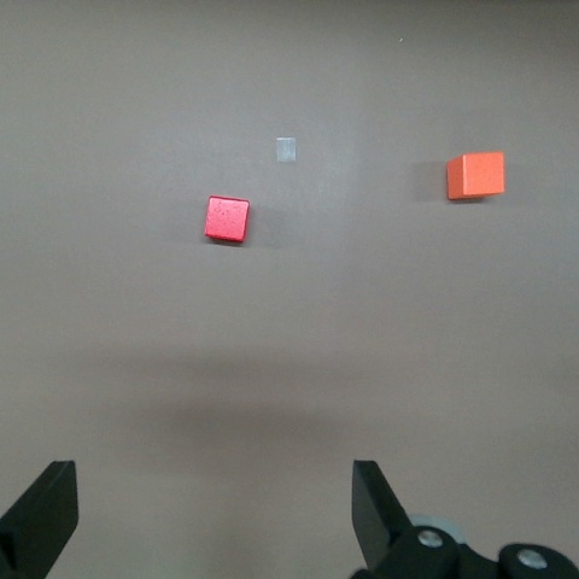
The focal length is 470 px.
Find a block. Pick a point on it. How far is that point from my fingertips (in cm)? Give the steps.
Where the fingertips would meet: at (215, 471), depth ≈ 16.4 cm
Block: at (475, 174), depth ≈ 56.5 cm
Forward = object depth - fingertip depth = 56.5 - 16.4 = 40.1 cm
Right of the fingertips ≈ 29.1 cm
Down from the fingertips ≈ -20.9 cm
Total distance = sqrt(forward^2 + right^2 + down^2) = sqrt(40.1^2 + 29.1^2 + (-20.9)^2) = 53.8 cm
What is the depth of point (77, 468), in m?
0.654
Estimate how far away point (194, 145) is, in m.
0.608
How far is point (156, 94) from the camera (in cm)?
60.2
